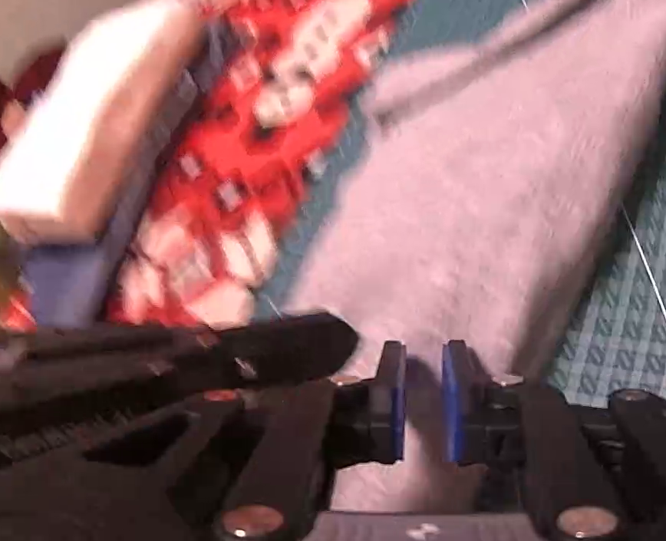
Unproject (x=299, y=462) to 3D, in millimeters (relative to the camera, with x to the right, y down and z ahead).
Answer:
(-5, 25, 72)

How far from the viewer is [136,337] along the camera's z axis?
0.557ft

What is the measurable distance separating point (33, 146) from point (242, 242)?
0.242m

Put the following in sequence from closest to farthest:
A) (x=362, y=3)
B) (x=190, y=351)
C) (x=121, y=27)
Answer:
1. (x=190, y=351)
2. (x=362, y=3)
3. (x=121, y=27)

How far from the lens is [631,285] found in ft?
0.588

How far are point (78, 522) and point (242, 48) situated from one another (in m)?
0.428

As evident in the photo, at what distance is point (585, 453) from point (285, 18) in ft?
1.347

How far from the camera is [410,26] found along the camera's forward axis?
0.304 m

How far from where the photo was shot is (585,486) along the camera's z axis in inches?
2.39

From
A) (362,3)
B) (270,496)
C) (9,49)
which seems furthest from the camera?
(9,49)

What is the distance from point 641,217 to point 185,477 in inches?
7.21

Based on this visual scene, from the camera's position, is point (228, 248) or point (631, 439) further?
point (228, 248)

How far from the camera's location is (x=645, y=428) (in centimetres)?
7.2

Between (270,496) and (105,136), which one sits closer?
(270,496)

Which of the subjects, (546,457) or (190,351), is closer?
(546,457)

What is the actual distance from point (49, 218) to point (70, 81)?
5.70 inches

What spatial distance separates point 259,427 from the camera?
8.7 centimetres

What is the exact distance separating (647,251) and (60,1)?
190.3 cm

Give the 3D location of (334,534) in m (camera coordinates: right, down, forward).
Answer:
(-0.001, 0.029, 0.058)

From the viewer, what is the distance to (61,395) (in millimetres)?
109

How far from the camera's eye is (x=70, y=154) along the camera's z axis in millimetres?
359

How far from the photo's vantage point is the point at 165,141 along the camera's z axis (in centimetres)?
39.5

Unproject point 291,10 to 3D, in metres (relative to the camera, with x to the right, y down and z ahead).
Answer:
(-0.038, -0.200, 0.414)
